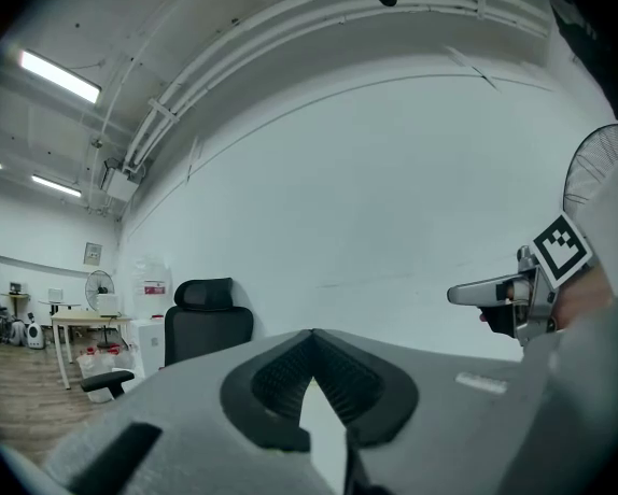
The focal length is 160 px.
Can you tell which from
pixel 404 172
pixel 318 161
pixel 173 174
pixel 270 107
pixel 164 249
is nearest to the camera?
pixel 404 172

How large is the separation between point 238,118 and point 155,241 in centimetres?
152.4

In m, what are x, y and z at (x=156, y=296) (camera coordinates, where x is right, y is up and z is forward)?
(-1.173, -0.372, 0.935)

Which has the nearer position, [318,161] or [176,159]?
[318,161]

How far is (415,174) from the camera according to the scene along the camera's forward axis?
54.5 cm

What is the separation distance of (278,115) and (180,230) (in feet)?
3.84

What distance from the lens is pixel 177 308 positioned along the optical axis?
2.250 feet

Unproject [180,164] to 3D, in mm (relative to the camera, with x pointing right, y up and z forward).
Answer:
(-1484, 987, 1468)

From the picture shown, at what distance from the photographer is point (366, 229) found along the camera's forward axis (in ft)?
1.92

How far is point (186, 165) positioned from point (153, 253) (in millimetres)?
1021

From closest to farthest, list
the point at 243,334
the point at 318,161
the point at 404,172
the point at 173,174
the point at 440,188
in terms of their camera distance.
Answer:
the point at 440,188 < the point at 404,172 < the point at 243,334 < the point at 318,161 < the point at 173,174

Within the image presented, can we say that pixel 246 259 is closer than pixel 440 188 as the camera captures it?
No

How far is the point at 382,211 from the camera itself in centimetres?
57.3

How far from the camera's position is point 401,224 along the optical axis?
1.771 feet

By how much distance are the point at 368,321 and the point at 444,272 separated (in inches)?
12.07

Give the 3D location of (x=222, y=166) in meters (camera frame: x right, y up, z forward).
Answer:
(-0.638, 0.610, 1.050)

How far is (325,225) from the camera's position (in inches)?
25.61

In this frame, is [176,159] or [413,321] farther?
[176,159]

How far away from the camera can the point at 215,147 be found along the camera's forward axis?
1.16 m

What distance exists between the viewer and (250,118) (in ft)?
3.48

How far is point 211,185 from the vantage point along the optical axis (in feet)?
3.47

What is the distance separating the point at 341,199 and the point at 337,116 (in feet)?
1.69

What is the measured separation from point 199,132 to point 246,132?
1.03 metres
